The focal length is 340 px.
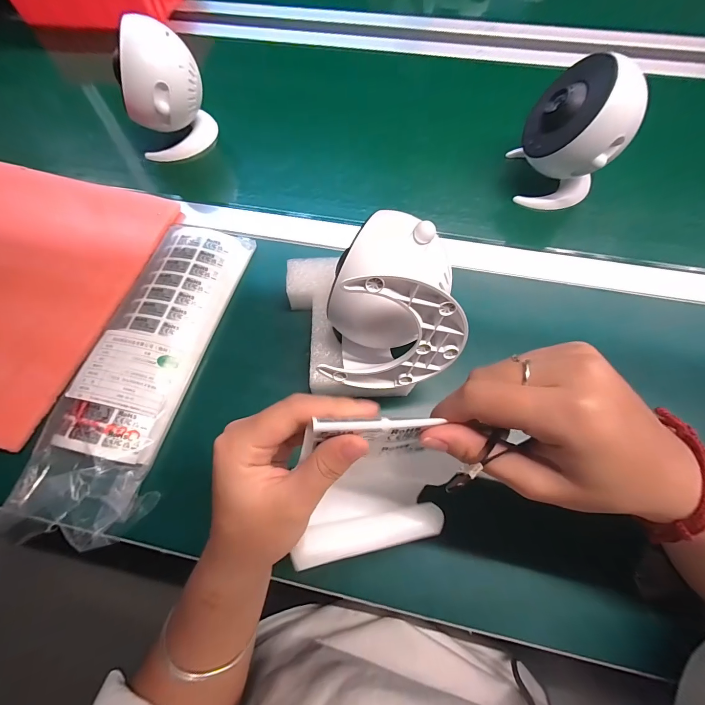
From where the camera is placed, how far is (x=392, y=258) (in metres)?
0.259

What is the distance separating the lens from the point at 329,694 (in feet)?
0.749

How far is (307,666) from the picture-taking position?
267mm

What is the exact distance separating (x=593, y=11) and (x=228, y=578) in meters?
1.458

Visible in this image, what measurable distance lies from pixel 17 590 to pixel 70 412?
113.3 centimetres

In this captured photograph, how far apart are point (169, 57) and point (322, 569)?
59.3 centimetres

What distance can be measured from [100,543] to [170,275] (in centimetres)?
26.7

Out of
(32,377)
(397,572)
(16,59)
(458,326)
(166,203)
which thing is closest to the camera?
(458,326)

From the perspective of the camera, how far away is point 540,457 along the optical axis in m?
0.153

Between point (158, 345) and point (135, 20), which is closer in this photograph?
point (158, 345)

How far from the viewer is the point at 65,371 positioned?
370 mm

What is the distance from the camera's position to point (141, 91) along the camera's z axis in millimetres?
412

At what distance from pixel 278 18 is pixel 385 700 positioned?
1104 millimetres

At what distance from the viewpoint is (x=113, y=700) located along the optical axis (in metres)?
0.236

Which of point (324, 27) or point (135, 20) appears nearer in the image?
point (135, 20)

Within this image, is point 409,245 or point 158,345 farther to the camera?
point 158,345

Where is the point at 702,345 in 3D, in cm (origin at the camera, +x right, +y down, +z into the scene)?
(36.9, -0.7, 35.5)

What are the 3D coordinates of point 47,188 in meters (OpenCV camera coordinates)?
(-0.410, -0.221, 0.454)

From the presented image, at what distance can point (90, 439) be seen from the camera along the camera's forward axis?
0.302 m

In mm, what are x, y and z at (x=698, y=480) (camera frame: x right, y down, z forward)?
(156, 58, 152)

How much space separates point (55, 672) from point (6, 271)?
3.940 ft

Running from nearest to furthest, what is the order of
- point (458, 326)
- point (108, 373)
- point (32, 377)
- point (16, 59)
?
point (458, 326) → point (108, 373) → point (32, 377) → point (16, 59)

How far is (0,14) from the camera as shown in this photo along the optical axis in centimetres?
66.5
